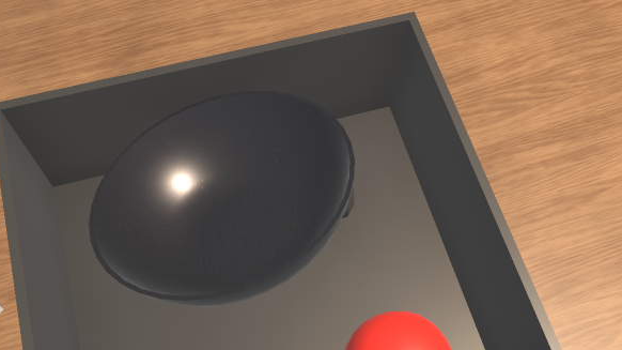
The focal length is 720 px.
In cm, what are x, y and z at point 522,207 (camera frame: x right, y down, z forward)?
(17.5, 2.7, 59.4)

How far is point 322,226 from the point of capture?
460 mm

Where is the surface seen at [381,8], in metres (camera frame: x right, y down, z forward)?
(0.066, -0.156, 0.683)

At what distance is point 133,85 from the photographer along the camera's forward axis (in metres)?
0.501

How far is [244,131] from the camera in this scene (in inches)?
20.33

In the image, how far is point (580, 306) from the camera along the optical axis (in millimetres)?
557

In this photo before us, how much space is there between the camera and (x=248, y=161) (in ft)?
1.700

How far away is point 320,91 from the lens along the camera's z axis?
57.7 centimetres

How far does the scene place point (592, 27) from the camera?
26.78 inches

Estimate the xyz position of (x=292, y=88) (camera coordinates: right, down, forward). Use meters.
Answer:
(-0.014, -0.067, 0.562)

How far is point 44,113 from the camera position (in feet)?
1.645

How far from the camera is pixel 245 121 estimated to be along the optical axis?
51.4 centimetres
